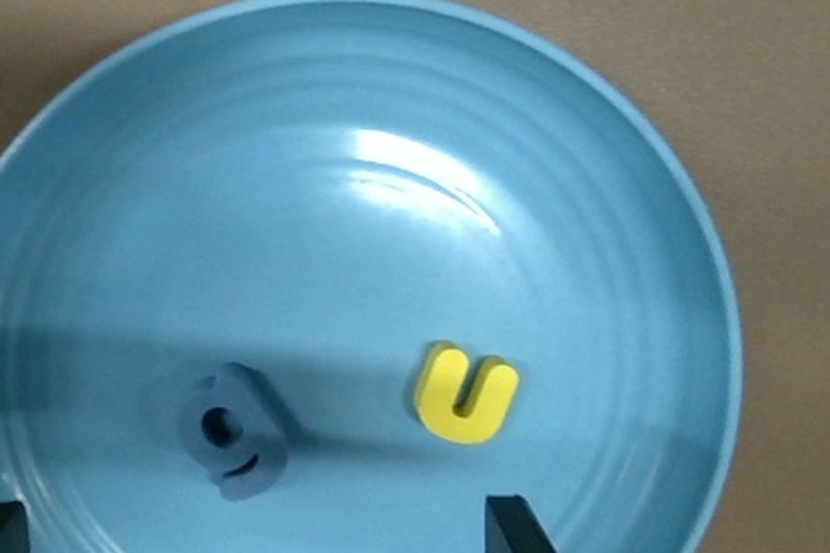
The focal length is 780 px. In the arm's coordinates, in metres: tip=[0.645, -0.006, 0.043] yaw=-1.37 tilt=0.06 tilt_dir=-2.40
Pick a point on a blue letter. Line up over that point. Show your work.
Blue letter: pixel (230, 432)
Where the gripper would land: (262, 435)
Error right in the picture ≈ -0.008 m
Error up in the picture ≈ 0.000 m
Picture right, in the arm's axes = (cos(yaw), sin(yaw)) = (cos(-1.37), sin(-1.37)) = (0.199, -0.980)
Picture up, in the arm's axes = (-sin(yaw), cos(yaw)) = (0.980, 0.199)
Move = error right · picture right + error up · picture up = -0.008 · (0.199, -0.980) + 0.000 · (0.980, 0.199) = (-0.002, 0.008) m
Target = tip + move = (0.645, -0.006) + (-0.002, 0.008) = (0.643, 0.002) m
Length of the move = √((-0.002)² + 0.008²) = 0.008 m
Lined up already (within 0.02 m)? 0.008 < 0.02, so yes
